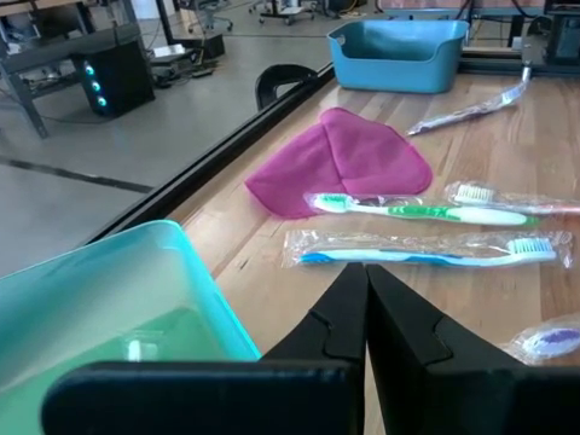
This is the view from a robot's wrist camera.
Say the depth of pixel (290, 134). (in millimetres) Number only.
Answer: 511
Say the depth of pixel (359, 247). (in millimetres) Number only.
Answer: 306
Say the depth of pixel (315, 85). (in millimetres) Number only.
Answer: 638
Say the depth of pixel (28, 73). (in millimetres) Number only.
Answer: 3613
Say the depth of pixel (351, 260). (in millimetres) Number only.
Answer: 295
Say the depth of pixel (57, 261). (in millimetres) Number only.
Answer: 233
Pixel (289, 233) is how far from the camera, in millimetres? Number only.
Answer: 335
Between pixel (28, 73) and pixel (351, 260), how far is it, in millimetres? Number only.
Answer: 4233
